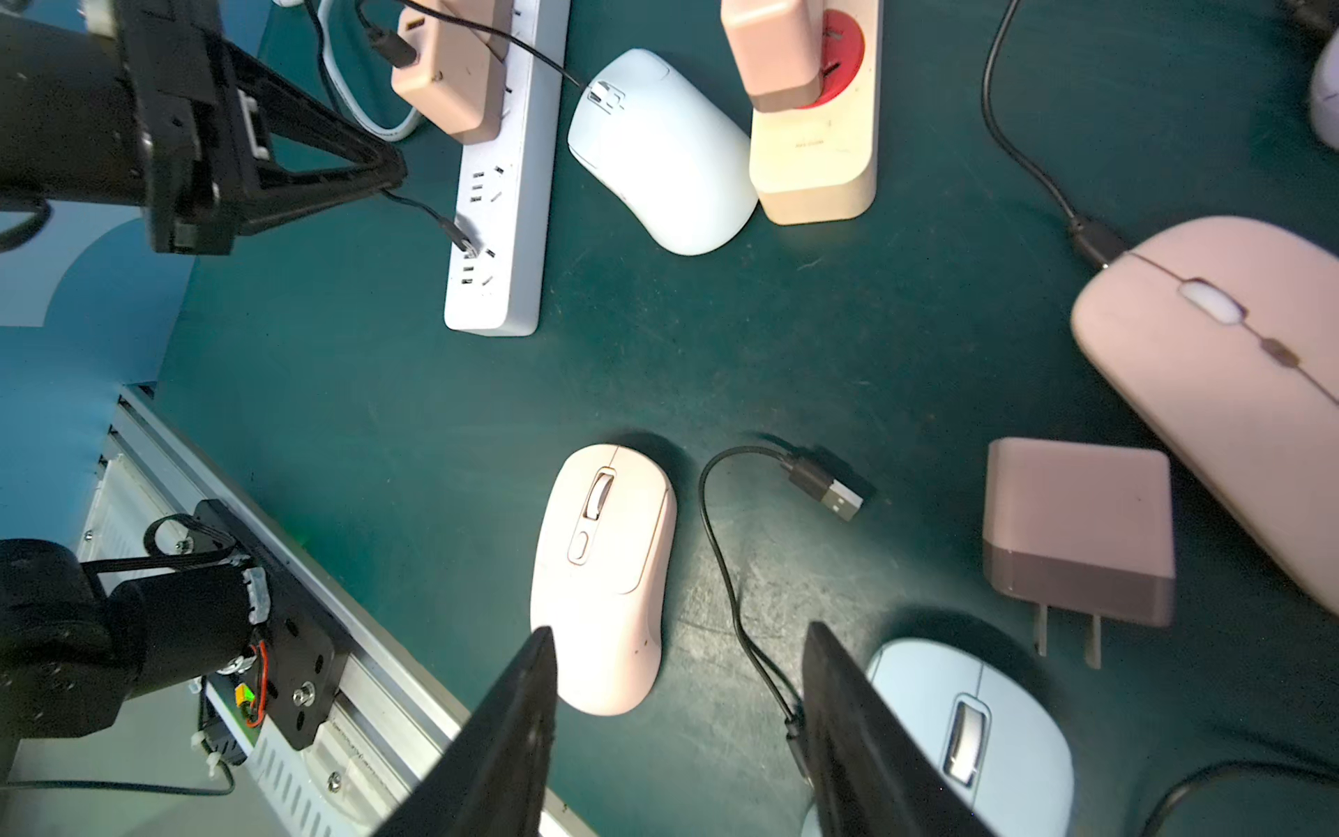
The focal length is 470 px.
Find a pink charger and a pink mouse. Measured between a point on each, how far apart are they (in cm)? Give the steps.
Pink charger: at (449, 87), depth: about 22.7 cm
Pink mouse: at (601, 572), depth: about 19.0 cm
Difference across the image: about 22.1 cm
Depth difference = 22.7 - 19.0 = 3.7 cm
Total distance = sqrt(difference across the image^2 + depth difference^2) = sqrt(22.1^2 + 3.7^2) = 22.4 cm
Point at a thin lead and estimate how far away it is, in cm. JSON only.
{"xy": [557, 68], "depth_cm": 26.6}
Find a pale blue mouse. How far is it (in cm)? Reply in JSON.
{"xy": [963, 732], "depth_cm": 14.0}
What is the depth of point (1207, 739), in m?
0.14
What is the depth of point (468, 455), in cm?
27.1
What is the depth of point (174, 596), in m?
0.28
